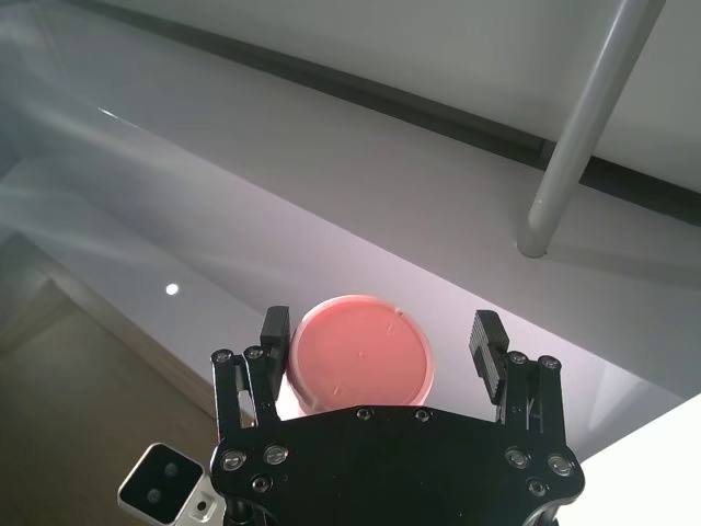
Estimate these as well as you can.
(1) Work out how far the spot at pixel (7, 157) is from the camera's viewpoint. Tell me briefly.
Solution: The spot at pixel (7, 157) is at a depth of 1819 millimeters.
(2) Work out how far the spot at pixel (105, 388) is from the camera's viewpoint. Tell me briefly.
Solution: The spot at pixel (105, 388) is at a depth of 1263 millimeters.
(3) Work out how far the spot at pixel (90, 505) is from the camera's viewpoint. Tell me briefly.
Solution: The spot at pixel (90, 505) is at a depth of 1073 millimeters.
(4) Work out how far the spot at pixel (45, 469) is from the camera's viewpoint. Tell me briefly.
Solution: The spot at pixel (45, 469) is at a depth of 1133 millimeters.
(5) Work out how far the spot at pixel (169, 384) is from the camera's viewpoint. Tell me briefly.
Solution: The spot at pixel (169, 384) is at a depth of 1261 millimeters.
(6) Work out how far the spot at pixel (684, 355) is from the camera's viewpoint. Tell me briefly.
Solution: The spot at pixel (684, 355) is at a depth of 579 millimeters.
